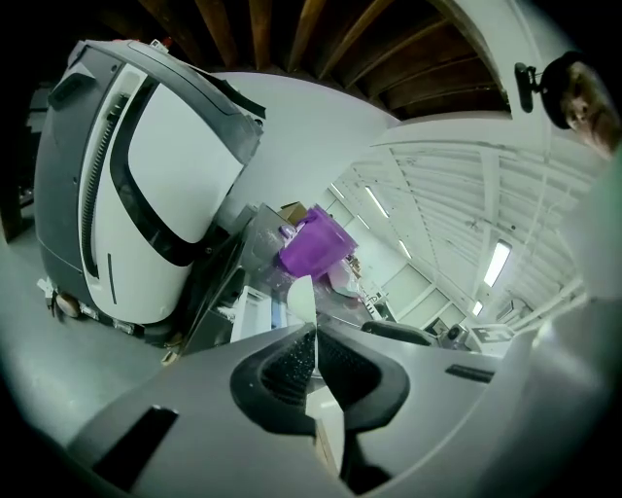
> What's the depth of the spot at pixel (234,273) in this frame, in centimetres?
About 23.9 cm from the camera.
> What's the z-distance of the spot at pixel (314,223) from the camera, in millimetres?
Roughly 330 mm from the viewpoint.
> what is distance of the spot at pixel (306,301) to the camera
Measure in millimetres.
About 133 mm.
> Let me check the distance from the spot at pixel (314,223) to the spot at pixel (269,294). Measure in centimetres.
Close to 18.0 cm.
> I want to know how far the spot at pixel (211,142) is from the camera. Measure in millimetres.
I'd say 232 mm.
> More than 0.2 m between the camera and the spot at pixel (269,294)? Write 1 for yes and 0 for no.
1
